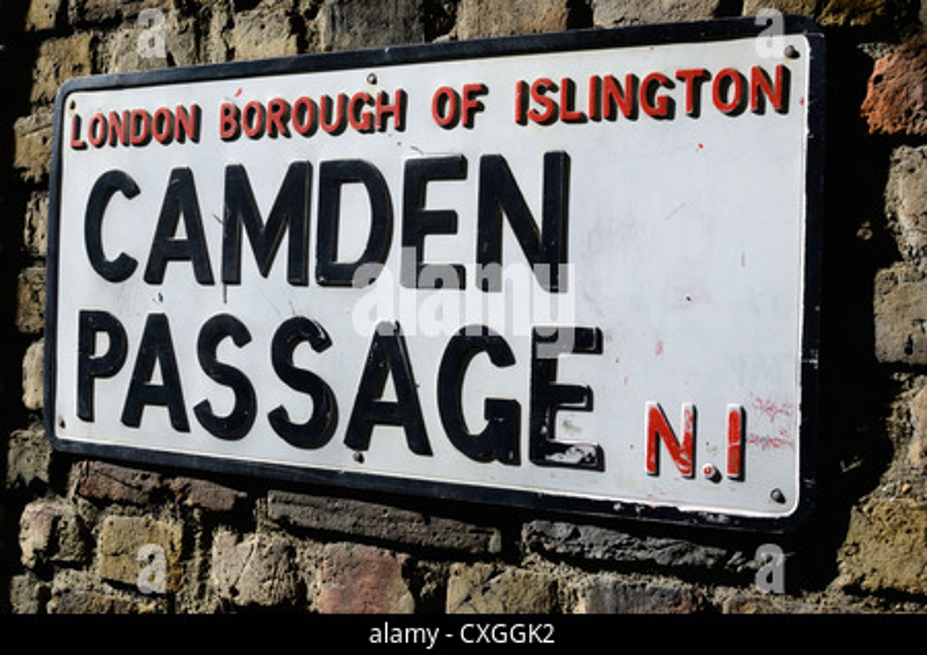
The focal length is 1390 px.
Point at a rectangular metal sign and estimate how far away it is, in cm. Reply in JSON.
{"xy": [454, 272], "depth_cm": 121.0}
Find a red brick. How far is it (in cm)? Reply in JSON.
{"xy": [363, 581], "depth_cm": 127.3}
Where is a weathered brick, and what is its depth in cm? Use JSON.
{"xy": [382, 522], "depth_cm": 126.4}
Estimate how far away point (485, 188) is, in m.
1.202
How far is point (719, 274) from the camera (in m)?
1.130
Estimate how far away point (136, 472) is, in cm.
137.8
